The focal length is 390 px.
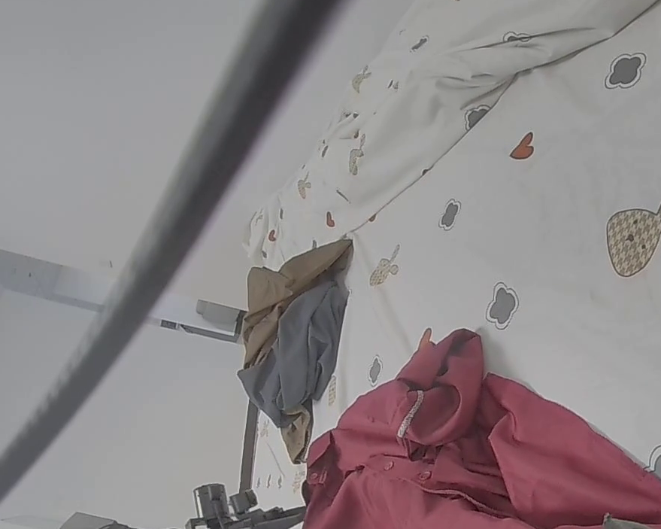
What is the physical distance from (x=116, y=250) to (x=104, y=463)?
182.1 centimetres

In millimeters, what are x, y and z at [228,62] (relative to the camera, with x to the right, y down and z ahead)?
(-310, -583, 1122)

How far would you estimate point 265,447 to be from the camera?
1.139 metres

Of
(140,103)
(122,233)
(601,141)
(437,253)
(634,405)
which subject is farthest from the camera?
(122,233)

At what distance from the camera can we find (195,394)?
10.956ft

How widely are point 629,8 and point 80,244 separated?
2.561 metres

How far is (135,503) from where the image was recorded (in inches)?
104.59

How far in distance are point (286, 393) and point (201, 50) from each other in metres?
0.990

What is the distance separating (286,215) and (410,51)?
660 millimetres

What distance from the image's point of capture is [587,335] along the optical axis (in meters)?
0.255

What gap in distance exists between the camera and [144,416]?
10.169 ft

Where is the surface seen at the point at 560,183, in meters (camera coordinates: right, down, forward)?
(0.216, -0.087, 0.337)

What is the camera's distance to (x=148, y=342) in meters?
3.460

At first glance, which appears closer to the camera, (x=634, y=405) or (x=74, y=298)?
(x=634, y=405)

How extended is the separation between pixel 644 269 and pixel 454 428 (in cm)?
20.6

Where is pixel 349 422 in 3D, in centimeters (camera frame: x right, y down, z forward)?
(2.0, 21.9, 52.0)

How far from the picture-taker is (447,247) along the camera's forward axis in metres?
0.504

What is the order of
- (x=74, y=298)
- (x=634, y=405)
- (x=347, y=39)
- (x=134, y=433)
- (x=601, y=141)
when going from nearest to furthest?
(x=634, y=405) < (x=601, y=141) < (x=347, y=39) < (x=134, y=433) < (x=74, y=298)

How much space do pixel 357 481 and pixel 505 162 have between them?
437 mm

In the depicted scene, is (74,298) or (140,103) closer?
(140,103)

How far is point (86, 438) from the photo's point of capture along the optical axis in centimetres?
285.6

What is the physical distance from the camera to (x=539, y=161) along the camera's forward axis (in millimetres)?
376

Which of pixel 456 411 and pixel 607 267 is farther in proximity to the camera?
pixel 456 411
